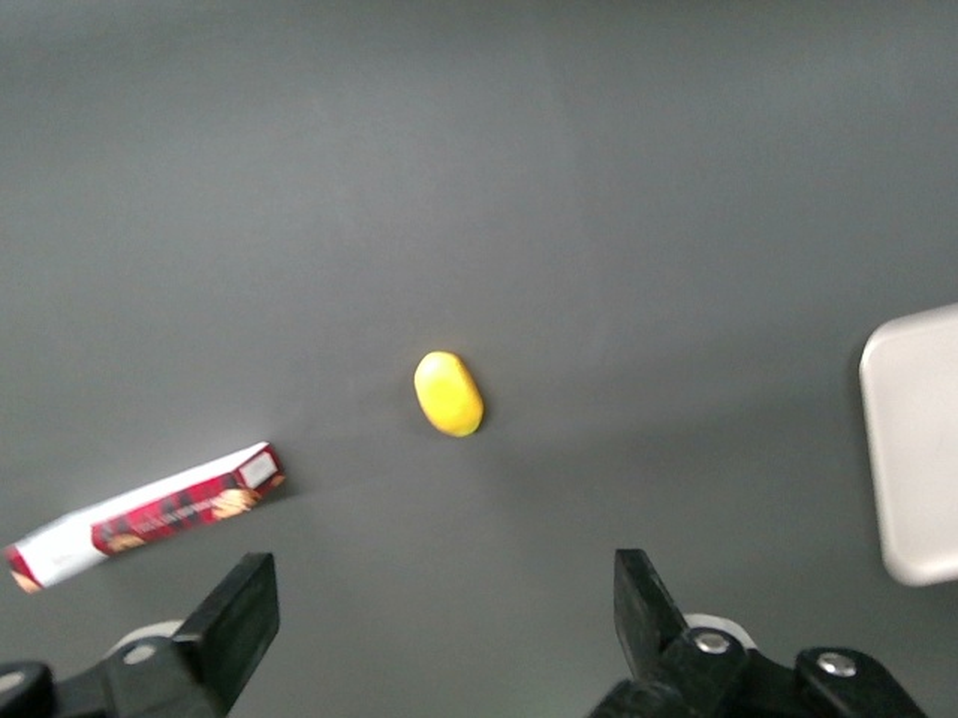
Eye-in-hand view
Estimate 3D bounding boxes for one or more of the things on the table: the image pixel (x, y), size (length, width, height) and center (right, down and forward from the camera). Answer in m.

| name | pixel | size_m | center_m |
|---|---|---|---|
| red white box | [228, 486] | [0.264, 0.053, 0.085] | [-0.324, 0.148, 0.564] |

